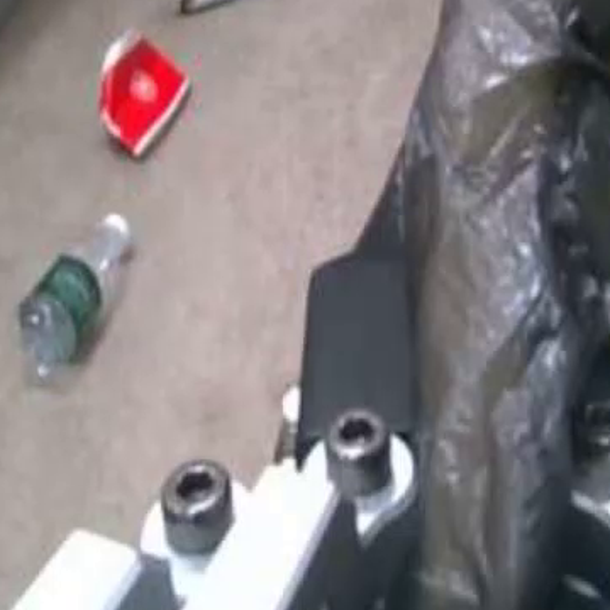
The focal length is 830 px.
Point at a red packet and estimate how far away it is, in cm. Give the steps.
Position in the image: (141, 80)
Opposite edges: (106, 124), (167, 56)
Size in pixels = √((167 - 106)² + (124 - 56)²) = 91 px
Physical size ≈ 11.5 cm
Depth = focal length · physical size / size in pixels = 830 · 11.5 / 91 = 104.9 cm
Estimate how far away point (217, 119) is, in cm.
107.9
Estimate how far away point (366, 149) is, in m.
1.025
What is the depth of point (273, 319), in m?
0.812
